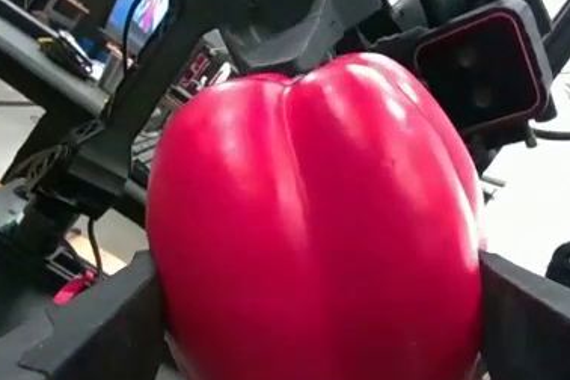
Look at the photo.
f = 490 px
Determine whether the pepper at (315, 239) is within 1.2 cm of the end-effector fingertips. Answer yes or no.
no
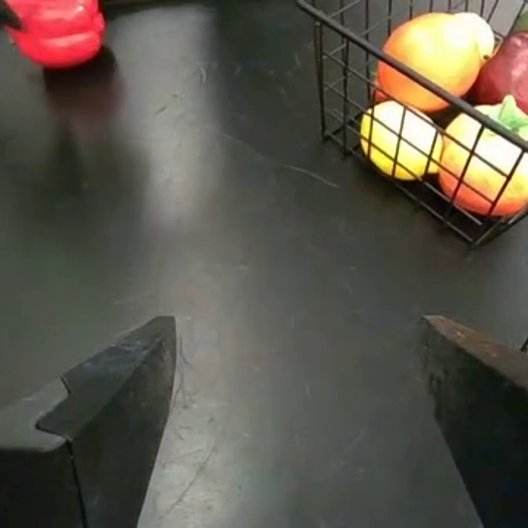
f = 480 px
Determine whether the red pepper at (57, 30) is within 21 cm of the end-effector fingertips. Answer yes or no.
no
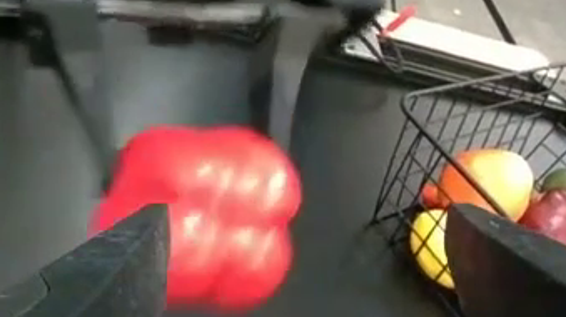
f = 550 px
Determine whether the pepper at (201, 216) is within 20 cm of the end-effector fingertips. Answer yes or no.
yes
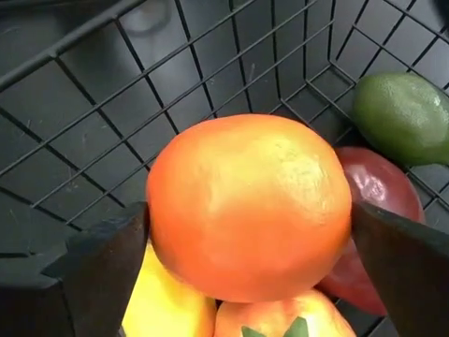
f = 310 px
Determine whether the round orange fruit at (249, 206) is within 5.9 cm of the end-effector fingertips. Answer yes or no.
yes
